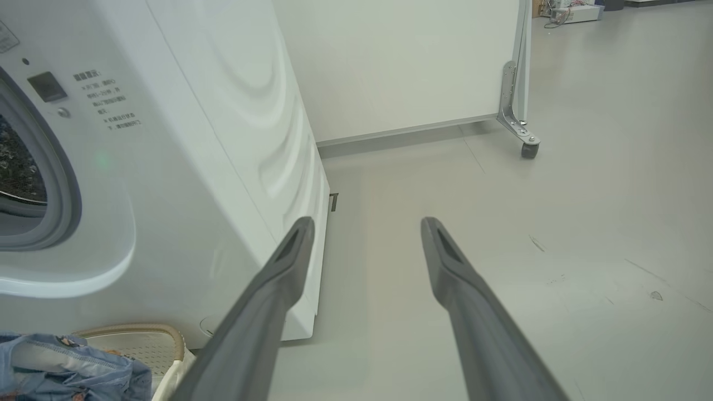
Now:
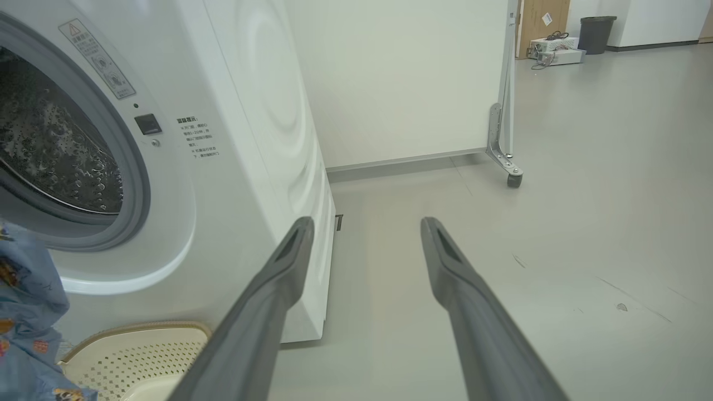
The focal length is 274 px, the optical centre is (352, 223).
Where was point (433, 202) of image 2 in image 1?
[437, 177]
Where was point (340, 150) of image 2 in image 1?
[333, 120]
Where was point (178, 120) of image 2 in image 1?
[76, 77]
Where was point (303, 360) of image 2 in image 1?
[291, 361]
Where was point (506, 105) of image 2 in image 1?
[521, 63]
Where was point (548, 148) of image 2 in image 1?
[566, 114]
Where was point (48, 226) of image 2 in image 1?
out of view
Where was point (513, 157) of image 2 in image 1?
[527, 124]
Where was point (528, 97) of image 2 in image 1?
[542, 57]
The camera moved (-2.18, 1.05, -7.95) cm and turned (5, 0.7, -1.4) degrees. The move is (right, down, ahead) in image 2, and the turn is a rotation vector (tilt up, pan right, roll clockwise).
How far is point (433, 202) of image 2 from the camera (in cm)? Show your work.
Same point in image 1: (437, 177)
Lens distortion: small
Corrected for the turn = (437, 177) rotated by (-5, -0.7, 1.4) degrees = (433, 203)
Disparity in y = 203 - 202 = 1 px, too small to triangulate
Depth by eye ≈ 85.7 cm
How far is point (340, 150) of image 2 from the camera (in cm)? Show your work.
Same point in image 1: (333, 120)
Lens distortion: small
Corrected for the turn = (333, 120) rotated by (-5, -0.7, 1.4) degrees = (332, 146)
Disparity in x = 332 - 340 = -8 px, too small to triangulate
Depth by eye ≈ 93.9 cm
